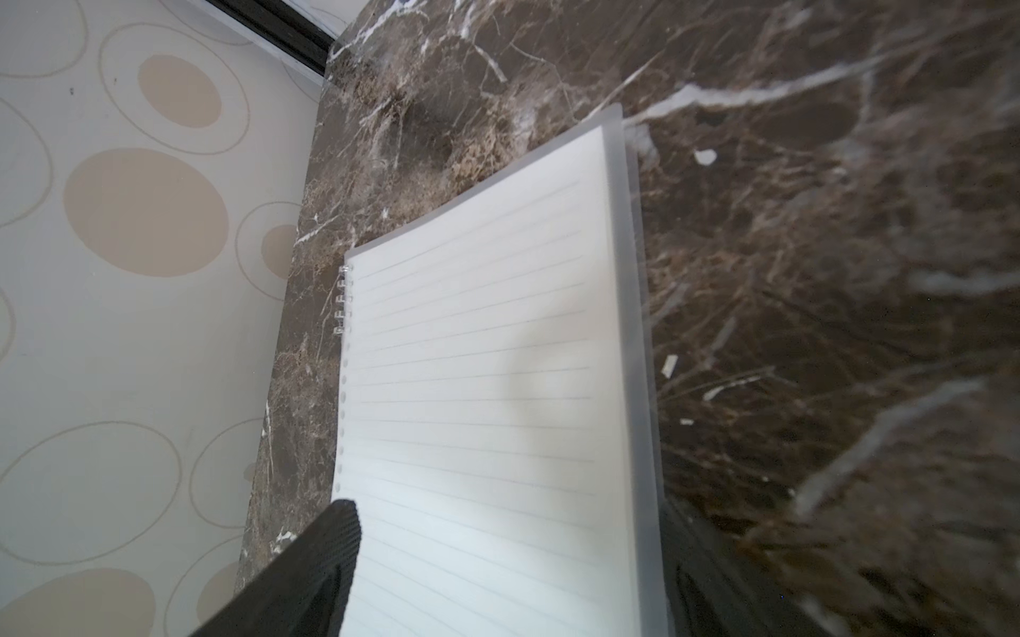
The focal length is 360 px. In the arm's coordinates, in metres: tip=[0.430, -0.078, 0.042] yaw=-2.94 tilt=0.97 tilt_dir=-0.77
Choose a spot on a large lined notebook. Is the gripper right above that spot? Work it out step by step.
Large lined notebook: pixel (497, 472)
Spot straight below the gripper: (561, 503)
Gap right in the picture ≈ -0.028 m
Gap up in the picture ≈ 0.007 m
Picture right, in the arm's axes = (cos(yaw), sin(yaw)) = (cos(-2.94), sin(-2.94)) = (-0.980, -0.200)
Picture up, in the arm's axes = (-sin(yaw), cos(yaw)) = (0.200, -0.980)
Move = gap right · picture right + gap up · picture up = -0.028 · (-0.980, -0.200) + 0.007 · (0.200, -0.980) = (0.029, -0.001) m
New position = tip + move = (0.430, -0.078) + (0.029, -0.001) = (0.459, -0.079) m
Distance to move = √(0.029² + (-0.001)²) = 0.029 m
Lined up (within 0.02 m)? 0.029 ≥ 0.02, so no
